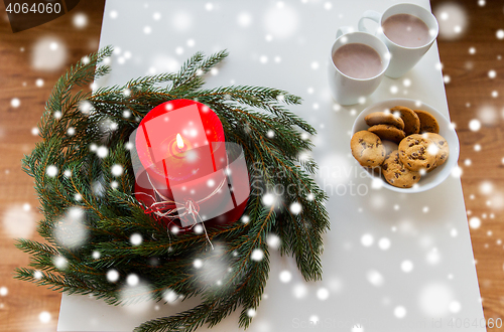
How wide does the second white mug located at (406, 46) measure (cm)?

It measures about 9.2 cm.

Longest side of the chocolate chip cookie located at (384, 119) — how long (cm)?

Looks like 5.1 cm.

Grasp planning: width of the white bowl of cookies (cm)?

14.2 cm, roughly.

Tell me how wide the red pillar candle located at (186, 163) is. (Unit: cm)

The red pillar candle located at (186, 163): about 10.7 cm.

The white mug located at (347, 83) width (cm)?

7.6 cm or so.

